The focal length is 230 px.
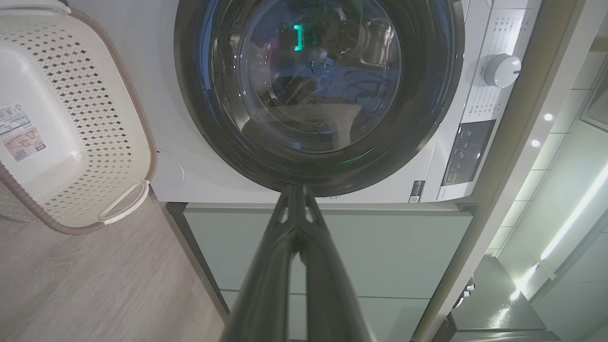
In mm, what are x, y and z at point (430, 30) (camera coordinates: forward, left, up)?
(363, -203, 213)

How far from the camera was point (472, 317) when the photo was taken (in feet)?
4.24

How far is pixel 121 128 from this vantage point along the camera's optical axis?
444 millimetres

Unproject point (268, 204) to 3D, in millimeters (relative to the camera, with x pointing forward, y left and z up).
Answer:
(624, 93, -110)

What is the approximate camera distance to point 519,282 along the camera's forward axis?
1.54m

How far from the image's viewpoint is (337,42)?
0.41 metres

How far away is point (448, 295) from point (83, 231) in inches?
38.14

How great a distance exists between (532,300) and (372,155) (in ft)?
6.33

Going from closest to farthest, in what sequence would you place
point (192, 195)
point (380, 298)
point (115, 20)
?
1. point (115, 20)
2. point (192, 195)
3. point (380, 298)

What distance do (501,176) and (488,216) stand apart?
11.1 centimetres

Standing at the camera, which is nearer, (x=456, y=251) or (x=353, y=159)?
(x=353, y=159)

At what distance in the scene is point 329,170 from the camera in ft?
1.64

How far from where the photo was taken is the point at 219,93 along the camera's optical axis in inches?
16.80

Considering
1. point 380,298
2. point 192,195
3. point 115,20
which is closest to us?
point 115,20

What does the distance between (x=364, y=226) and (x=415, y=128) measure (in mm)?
293

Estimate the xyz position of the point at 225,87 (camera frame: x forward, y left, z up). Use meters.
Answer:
(0.427, 0.142, 0.141)

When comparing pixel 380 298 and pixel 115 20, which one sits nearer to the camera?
pixel 115 20

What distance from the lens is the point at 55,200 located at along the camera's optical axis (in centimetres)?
38.0

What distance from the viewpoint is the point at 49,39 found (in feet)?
1.08

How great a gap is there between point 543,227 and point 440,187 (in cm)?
142.3

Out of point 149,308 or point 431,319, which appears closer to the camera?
point 149,308

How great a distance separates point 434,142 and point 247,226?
51.5 cm

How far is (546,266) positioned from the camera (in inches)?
52.69
